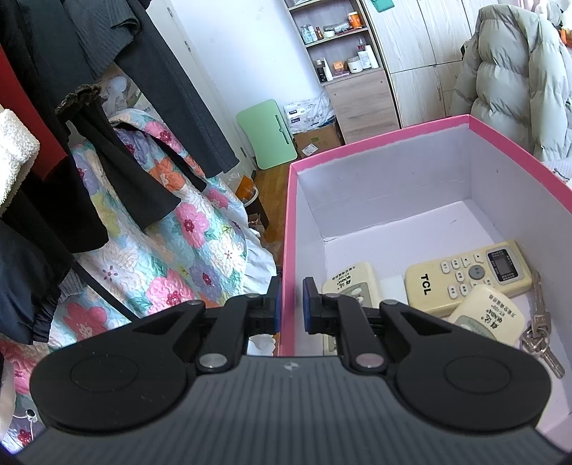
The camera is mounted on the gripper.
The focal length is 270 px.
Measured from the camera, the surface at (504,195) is 19 centimetres away.
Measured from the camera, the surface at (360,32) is 151 centimetres away.
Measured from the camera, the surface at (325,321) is 9 centimetres away.
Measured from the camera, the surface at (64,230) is 36 centimetres away.
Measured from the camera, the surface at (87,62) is 48 centimetres away.
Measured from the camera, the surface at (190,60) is 173 centimetres away.
